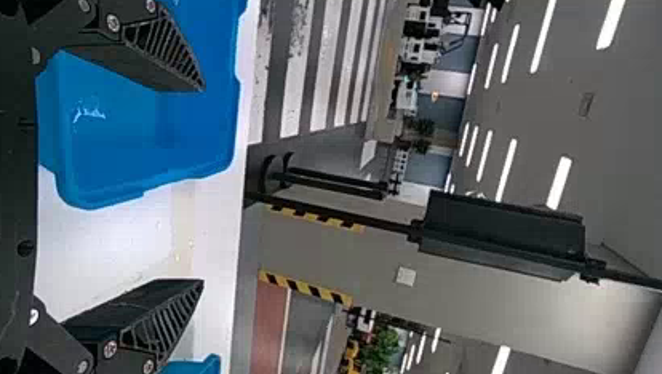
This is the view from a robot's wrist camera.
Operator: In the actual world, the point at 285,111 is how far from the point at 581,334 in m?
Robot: As the crow flies, the point at 285,111 to the point at 581,334 is 2.63 m.
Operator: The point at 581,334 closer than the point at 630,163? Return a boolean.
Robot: True
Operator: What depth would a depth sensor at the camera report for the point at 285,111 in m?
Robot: Looking through the camera, the point at 285,111 is about 2.74 m away.
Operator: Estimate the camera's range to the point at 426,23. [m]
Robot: The point at 426,23 sits 8.56 m from the camera.
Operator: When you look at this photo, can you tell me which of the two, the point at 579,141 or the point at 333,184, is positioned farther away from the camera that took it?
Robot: Between the point at 579,141 and the point at 333,184, the greater distance from the camera belongs to the point at 579,141.
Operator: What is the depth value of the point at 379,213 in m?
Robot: The point at 379,213 sits 2.78 m from the camera.
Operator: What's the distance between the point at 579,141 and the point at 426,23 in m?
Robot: The segment joining the point at 579,141 and the point at 426,23 has a length of 6.04 m.
